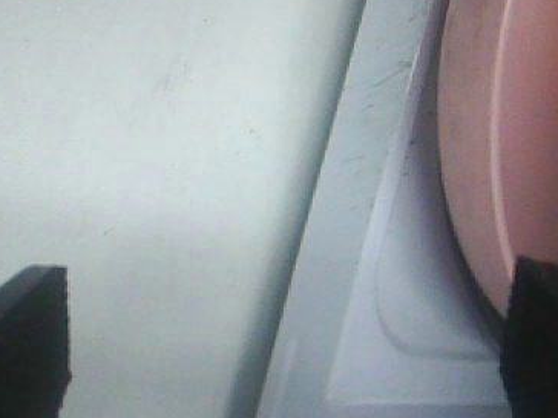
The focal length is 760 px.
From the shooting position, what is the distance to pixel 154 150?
0.235 m

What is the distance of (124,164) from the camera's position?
0.231 metres

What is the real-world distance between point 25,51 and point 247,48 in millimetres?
72

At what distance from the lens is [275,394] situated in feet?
0.717

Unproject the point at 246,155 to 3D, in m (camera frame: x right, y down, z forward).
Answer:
(-0.011, -0.018, 0.256)

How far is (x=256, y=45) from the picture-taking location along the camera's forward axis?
0.248 metres

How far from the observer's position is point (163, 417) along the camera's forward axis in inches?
10.30

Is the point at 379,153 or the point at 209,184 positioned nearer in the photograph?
the point at 379,153

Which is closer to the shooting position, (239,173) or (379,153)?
(379,153)

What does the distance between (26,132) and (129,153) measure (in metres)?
0.032

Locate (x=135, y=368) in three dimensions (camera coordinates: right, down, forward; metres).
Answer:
(-0.045, 0.050, 0.251)

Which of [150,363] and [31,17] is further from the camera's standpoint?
[150,363]

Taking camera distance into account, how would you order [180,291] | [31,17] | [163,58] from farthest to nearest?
[180,291], [163,58], [31,17]

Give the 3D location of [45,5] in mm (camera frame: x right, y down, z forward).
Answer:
(-64, -55, 205)

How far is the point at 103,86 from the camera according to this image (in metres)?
0.220

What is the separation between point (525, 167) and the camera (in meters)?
0.273

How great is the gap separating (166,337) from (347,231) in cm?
7.6

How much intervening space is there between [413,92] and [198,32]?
69 millimetres

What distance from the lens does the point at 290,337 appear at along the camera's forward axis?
0.218 metres

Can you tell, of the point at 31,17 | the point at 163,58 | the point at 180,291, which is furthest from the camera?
the point at 180,291

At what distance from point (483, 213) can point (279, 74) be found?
0.275ft

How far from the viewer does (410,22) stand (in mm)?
226

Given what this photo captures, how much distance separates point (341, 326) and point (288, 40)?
102 mm
